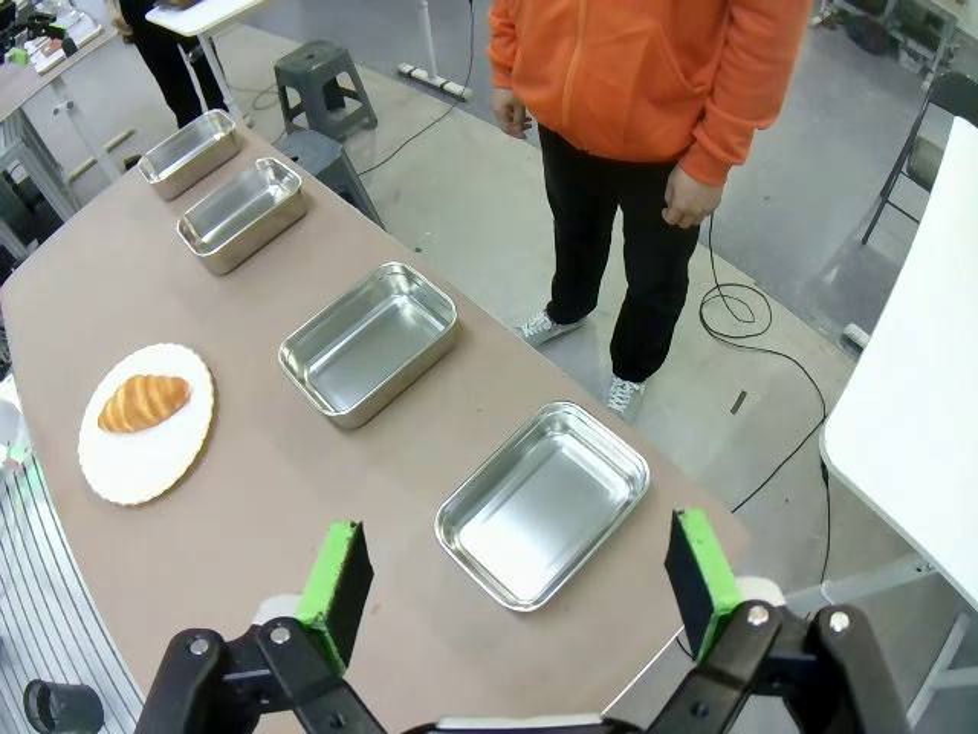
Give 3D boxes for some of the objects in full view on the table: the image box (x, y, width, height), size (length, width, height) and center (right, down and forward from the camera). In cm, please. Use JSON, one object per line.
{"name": "rectangular metal tray", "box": [436, 402, 213, 210], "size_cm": [18.3, 12.9, 4.7], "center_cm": [5.0, 13.2, 50.7]}
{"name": "rectangular metal tray", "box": [278, 263, 179, 165], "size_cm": [18.8, 14.2, 5.2], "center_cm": [-12.8, -2.4, 60.8]}

